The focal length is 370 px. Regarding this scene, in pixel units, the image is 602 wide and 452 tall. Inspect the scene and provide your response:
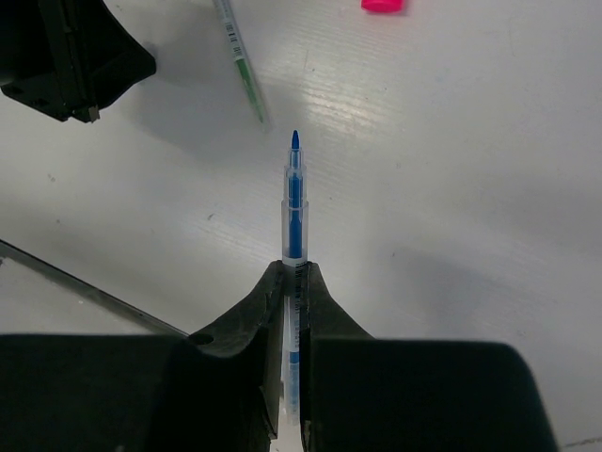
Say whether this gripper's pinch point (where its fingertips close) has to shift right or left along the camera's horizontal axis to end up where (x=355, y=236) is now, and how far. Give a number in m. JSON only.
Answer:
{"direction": "right", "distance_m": 0.039}

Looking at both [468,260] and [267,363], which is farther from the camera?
[468,260]

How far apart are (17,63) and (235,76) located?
130 mm

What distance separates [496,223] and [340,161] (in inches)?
4.38

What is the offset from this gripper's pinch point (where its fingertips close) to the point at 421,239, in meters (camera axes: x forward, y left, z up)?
(0.105, -0.083, 0.008)

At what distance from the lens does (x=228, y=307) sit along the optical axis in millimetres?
305

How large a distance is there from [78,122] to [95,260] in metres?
0.122

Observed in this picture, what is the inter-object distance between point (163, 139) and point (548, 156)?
27.4 centimetres

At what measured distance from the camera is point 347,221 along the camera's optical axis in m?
0.266

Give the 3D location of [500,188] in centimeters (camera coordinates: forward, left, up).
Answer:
(23.5, -12.3, 2.2)

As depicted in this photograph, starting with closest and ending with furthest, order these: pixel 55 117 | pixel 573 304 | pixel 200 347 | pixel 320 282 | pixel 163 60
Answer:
pixel 200 347 → pixel 320 282 → pixel 55 117 → pixel 573 304 → pixel 163 60

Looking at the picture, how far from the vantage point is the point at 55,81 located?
19.3 cm

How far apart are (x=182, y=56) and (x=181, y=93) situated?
0.027m

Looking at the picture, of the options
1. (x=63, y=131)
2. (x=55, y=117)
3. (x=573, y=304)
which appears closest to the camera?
(x=55, y=117)

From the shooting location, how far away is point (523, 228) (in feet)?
0.773

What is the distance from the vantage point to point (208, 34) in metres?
0.269

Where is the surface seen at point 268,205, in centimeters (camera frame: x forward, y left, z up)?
(28.0, 3.1, 1.3)

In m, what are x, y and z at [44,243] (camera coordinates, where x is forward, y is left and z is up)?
(0.347, 0.252, -0.019)

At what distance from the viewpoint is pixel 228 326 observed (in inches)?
3.24

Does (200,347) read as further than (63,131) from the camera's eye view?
No

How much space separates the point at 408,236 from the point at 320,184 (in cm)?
7.2

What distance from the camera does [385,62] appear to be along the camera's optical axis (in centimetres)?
24.0

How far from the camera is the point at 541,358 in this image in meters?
0.247

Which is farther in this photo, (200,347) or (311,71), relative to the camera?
(311,71)

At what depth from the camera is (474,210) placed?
0.242 meters

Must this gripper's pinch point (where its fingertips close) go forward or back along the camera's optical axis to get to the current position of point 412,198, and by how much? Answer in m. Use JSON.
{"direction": "forward", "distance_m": 0.102}

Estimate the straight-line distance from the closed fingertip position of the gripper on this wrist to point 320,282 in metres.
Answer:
0.034
